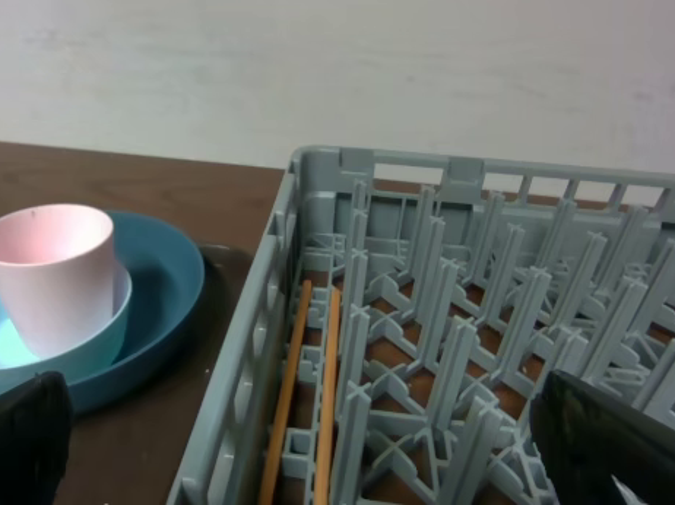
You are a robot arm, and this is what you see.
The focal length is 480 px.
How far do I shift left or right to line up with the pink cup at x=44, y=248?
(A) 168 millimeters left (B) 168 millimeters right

(A)

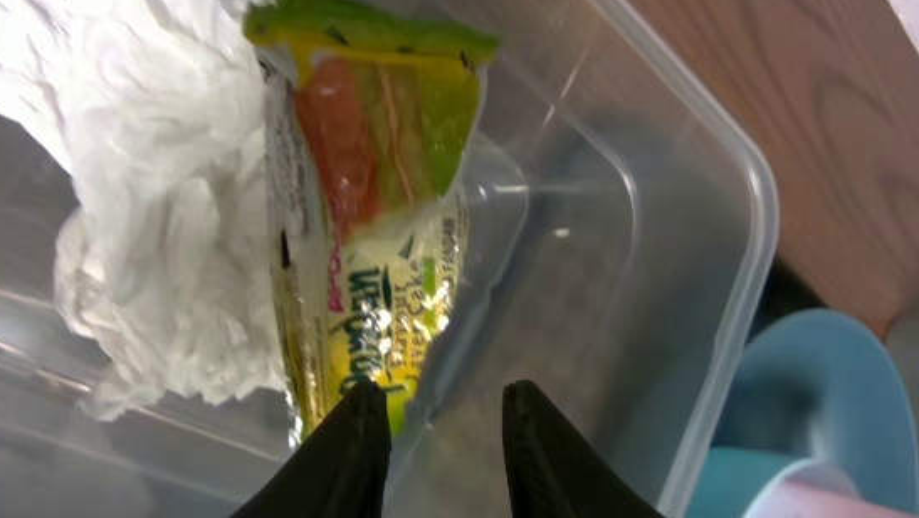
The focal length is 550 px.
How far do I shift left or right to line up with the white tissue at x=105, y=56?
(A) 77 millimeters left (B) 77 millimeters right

(A)

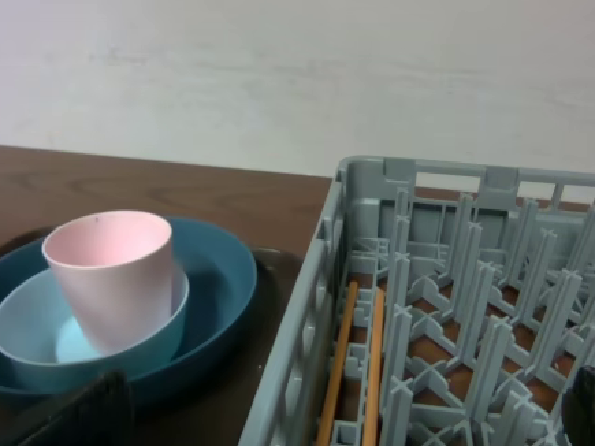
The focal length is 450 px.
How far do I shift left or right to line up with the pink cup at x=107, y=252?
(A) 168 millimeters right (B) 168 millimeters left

(B)

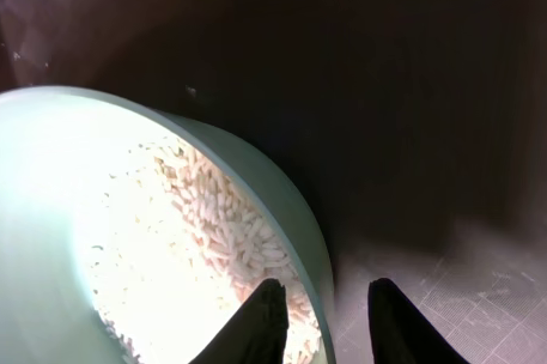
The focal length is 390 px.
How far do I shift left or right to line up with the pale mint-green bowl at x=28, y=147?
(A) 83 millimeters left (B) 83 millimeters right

(A)

